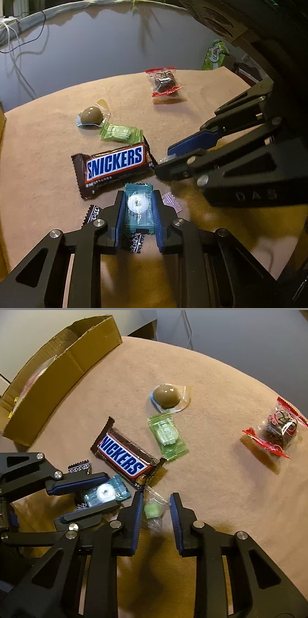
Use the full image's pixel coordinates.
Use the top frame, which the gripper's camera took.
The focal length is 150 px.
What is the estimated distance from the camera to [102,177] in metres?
0.117

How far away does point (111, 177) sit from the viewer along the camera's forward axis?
12.1 cm

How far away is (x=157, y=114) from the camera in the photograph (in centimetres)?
19.4

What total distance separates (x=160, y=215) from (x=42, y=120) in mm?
195

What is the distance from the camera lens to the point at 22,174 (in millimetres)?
111

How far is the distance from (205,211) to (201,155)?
0.068 m

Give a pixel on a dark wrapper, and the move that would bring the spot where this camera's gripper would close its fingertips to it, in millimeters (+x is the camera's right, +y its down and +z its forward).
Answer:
(93, 213), offset (-37, 14, -20)

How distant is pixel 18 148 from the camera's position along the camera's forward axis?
0.125 meters

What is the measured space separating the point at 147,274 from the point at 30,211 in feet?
0.407

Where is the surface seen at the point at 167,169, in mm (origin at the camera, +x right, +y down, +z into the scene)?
(12, 13, 125)

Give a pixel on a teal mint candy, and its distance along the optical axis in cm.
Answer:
[138, 206], 11.6 cm

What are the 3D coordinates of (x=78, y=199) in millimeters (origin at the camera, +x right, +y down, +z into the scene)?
(-68, 42, 115)

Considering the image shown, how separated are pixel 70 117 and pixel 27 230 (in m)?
0.150

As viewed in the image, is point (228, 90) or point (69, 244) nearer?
point (69, 244)

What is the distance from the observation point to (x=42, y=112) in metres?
0.163

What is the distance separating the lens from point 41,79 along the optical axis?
0.418 metres

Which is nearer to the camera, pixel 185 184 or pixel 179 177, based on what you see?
pixel 179 177

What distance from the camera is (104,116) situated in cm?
17.3

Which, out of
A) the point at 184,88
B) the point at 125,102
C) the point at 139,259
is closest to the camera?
the point at 139,259

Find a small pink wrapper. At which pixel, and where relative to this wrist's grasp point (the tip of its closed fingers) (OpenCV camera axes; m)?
(172, 201), offset (0.032, 0.007, 0.002)
